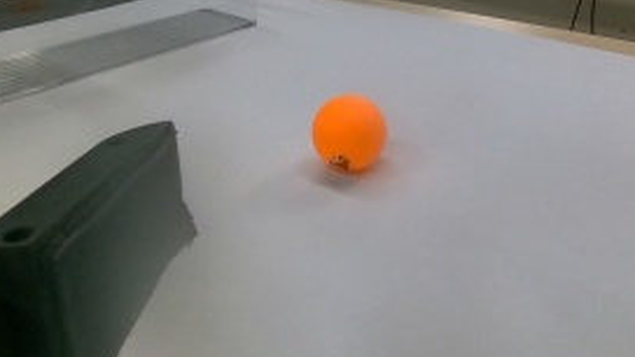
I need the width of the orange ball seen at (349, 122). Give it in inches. ~1.4 inches
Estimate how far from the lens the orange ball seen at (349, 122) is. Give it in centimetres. ~25.2 centimetres
